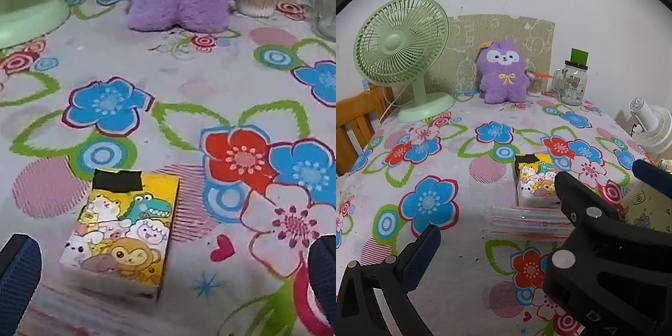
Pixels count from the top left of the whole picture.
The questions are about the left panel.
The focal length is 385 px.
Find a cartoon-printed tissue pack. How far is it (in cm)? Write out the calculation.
Position in the image: (124, 238)
Edge pixels: (75, 224), (169, 240)
Size in pixels = √((169 − 75)² + (240 − 224)²) = 95 px
Real size ≈ 5.0 cm
Distance = focal length × real size ÷ size in pixels = 385 × 5.0 ÷ 95 = 20.3 cm
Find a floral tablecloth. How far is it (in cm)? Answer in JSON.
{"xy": [301, 97], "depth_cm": 33.4}
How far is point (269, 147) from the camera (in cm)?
28.1
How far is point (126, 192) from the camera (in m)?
0.21
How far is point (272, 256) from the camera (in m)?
0.21
